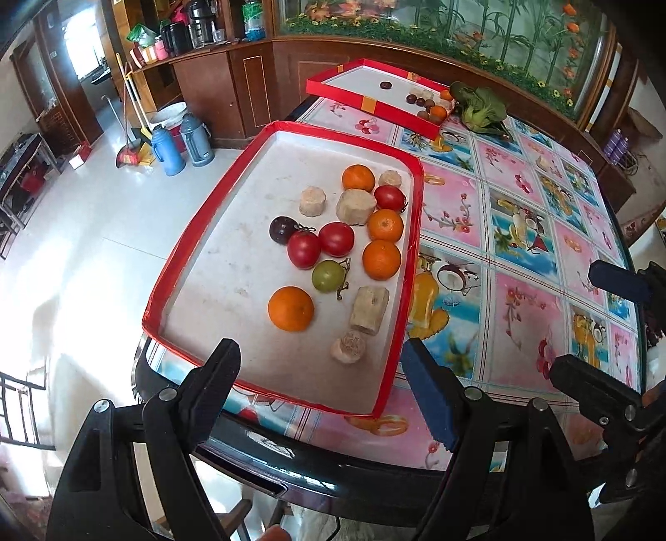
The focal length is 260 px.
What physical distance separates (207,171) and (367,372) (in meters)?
1.61

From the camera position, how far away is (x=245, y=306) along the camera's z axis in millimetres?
213

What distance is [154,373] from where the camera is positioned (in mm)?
184

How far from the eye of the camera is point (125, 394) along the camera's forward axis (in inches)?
31.82

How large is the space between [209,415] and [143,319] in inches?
5.73

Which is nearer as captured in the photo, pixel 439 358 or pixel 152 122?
pixel 439 358

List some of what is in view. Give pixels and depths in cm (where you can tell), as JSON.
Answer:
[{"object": "glossy tiled floor", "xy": [75, 266]}, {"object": "table", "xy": [520, 316], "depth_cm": 21.5}]

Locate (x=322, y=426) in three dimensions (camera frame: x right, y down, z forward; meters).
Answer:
(0.002, 0.121, 0.175)

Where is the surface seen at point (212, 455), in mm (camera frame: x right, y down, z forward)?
(-91, 154, 162)

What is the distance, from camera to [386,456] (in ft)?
0.53

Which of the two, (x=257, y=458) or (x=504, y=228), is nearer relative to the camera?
(x=257, y=458)

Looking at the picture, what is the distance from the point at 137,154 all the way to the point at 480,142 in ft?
7.18

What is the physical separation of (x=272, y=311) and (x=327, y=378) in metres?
0.07

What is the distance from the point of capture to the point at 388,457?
161 mm

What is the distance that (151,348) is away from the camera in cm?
19.4

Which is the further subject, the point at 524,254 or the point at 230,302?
the point at 524,254

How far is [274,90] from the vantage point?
1209 millimetres

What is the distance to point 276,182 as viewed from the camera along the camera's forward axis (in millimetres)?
280
